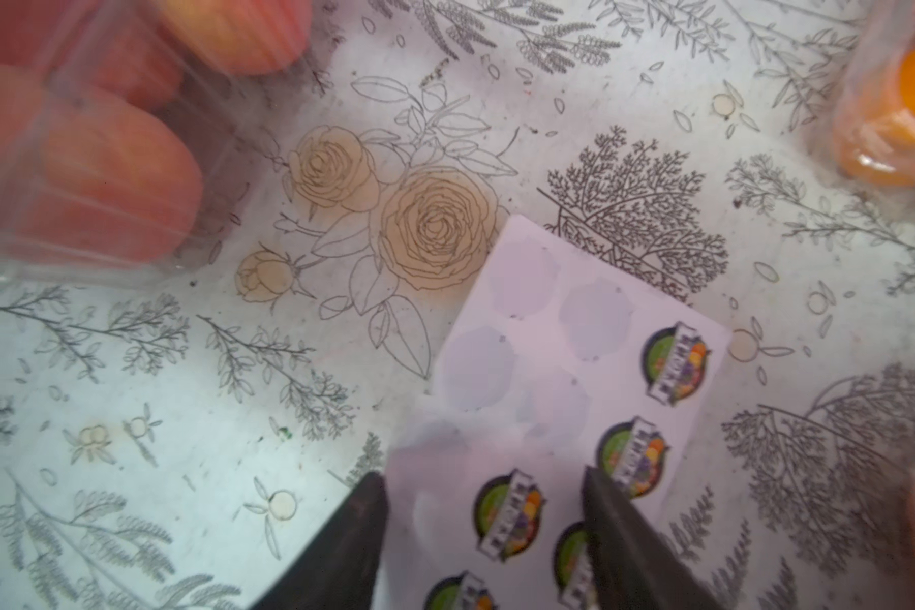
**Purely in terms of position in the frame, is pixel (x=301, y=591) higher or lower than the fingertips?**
Lower.

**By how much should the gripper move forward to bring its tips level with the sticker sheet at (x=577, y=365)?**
Around 2.2 centimetres.

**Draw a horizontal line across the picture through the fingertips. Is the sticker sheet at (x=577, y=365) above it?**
Yes.

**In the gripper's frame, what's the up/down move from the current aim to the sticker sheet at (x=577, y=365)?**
Up 2.5 centimetres.

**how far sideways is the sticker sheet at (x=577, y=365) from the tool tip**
Right 2.8 centimetres.

